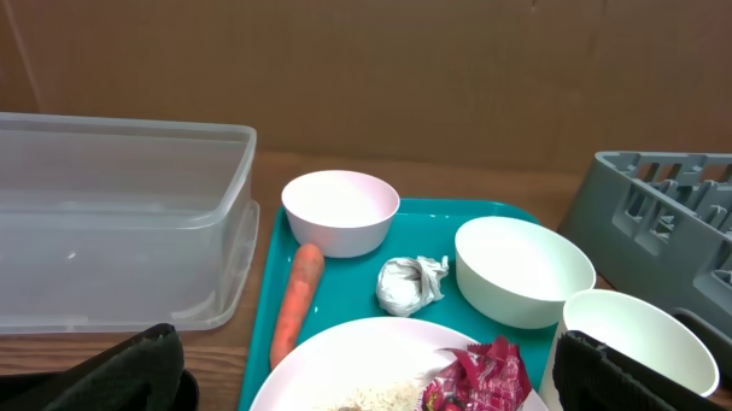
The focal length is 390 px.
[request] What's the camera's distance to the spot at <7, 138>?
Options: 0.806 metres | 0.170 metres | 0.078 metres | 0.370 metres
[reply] 0.370 metres
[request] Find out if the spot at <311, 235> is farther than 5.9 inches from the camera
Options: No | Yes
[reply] Yes
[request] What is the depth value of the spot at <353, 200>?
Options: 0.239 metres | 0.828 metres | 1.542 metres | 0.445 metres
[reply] 0.445 metres
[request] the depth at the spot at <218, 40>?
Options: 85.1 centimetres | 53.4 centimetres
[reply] 53.4 centimetres
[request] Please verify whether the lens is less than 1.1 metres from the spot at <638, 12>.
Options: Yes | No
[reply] Yes
